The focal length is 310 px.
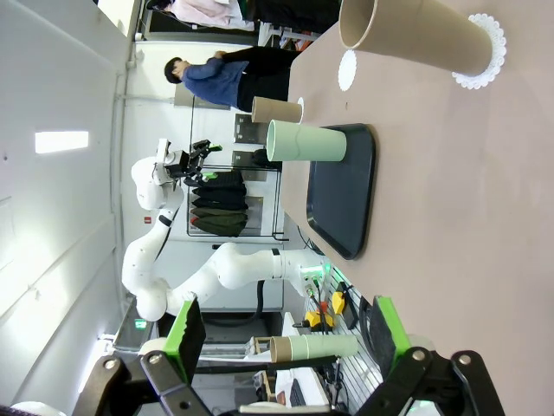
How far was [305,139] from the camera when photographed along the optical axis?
24.12 inches

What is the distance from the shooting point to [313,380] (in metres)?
1.002

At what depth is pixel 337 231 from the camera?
0.676m

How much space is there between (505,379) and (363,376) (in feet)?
2.071

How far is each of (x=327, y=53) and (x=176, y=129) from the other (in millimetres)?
3422

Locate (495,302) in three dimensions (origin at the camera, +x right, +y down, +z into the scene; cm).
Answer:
(22.3, 8.9, 26.1)

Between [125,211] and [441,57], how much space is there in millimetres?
4265

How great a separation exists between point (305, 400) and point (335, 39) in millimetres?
1190

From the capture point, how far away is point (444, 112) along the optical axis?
0.346 m

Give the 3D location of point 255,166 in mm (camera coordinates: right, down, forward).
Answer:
(-324, -683, 4394)

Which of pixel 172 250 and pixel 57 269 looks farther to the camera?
pixel 172 250

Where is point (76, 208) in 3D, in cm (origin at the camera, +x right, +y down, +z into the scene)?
(-193.8, -6.6, 258.4)

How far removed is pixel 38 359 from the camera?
1.765 m

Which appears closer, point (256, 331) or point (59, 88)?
point (59, 88)

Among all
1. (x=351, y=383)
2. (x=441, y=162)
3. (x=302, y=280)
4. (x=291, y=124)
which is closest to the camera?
(x=441, y=162)

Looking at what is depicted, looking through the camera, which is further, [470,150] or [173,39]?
[173,39]

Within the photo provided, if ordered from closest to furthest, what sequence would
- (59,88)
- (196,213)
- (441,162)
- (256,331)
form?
(441,162)
(59,88)
(196,213)
(256,331)

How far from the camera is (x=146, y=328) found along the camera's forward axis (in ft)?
12.598

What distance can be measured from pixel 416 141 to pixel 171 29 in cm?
401.9

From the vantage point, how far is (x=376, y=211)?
1.710 feet

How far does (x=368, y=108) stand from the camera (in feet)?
1.798

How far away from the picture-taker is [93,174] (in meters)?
2.943

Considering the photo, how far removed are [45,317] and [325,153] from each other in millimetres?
2519
